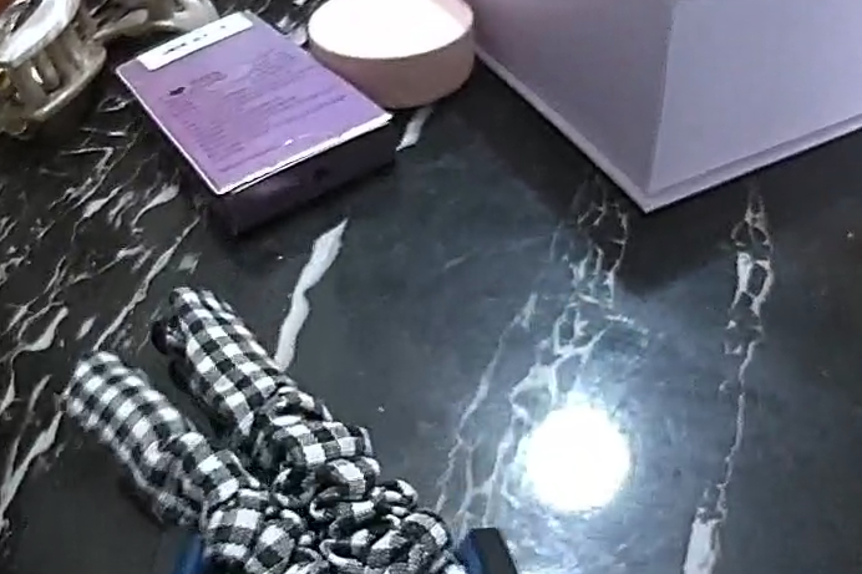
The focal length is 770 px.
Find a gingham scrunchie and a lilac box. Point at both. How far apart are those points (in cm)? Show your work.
Gingham scrunchie: pixel (312, 503), depth ≈ 11.8 cm
Lilac box: pixel (672, 91), depth ≈ 15.4 cm
Offset across the image ≈ 11.4 cm
Depth offset = 15.4 − 11.8 = 3.6 cm
Distance = √(offset across the image² + depth offset²) = √(11.4² + 3.6²) = 12.0 cm
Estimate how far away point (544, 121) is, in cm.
20.7
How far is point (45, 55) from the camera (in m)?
0.228
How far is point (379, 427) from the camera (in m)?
0.153
